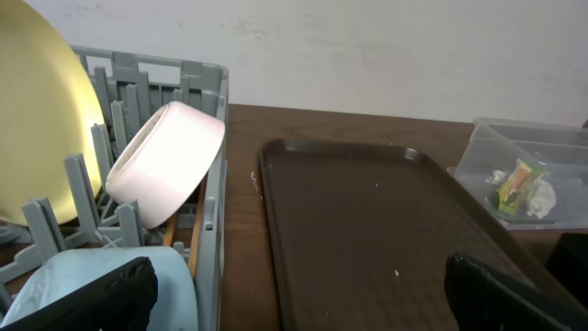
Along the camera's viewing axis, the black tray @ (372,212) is 37.8 cm out.
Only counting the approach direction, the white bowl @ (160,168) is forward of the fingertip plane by 13.4 cm.
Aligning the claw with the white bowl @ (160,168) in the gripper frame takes 10.4 cm left and 3.0 cm down.
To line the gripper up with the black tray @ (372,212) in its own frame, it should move 9.7 cm right and 14.7 cm down.
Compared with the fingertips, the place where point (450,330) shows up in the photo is lower.
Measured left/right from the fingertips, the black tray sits 9.7 cm right.
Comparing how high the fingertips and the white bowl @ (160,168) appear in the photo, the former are lower.
